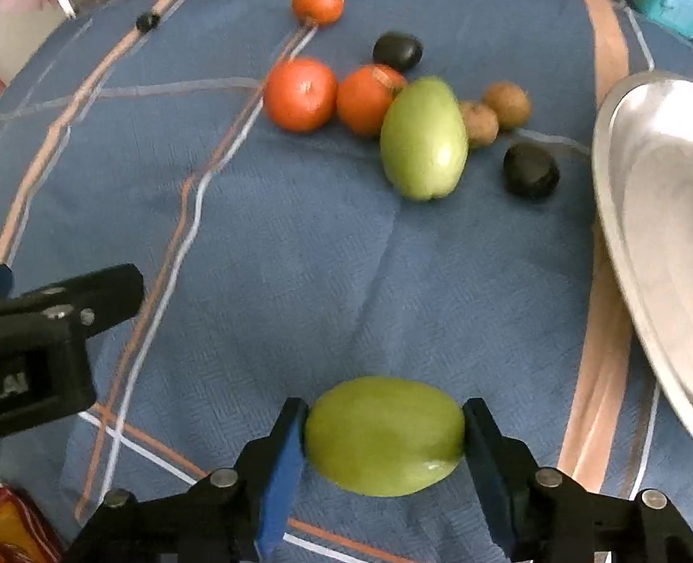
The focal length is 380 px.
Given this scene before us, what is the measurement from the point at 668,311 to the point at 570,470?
3.56 inches

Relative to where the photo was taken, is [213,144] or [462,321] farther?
[213,144]

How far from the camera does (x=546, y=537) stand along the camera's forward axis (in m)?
0.054

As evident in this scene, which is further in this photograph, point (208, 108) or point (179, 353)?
point (208, 108)

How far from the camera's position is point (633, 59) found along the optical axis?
0.561ft

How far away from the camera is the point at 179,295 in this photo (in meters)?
0.170

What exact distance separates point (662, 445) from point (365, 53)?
0.271 meters

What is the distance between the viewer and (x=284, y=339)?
154 millimetres

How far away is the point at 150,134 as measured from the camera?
0.708 ft

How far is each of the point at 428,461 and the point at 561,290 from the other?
0.098 meters

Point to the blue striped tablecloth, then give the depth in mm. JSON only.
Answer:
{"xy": [322, 271], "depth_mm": 162}

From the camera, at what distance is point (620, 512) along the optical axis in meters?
0.056

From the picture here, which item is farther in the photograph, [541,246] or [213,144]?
[213,144]

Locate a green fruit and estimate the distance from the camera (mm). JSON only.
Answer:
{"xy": [386, 434], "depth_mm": 95}

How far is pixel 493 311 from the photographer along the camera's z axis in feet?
0.473

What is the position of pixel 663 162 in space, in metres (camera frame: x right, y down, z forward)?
(0.183, -0.076, 0.152)

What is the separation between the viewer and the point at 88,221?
0.663 ft

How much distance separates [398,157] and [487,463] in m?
0.118

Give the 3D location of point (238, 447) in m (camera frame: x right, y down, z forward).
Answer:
(-0.047, 0.068, 0.141)
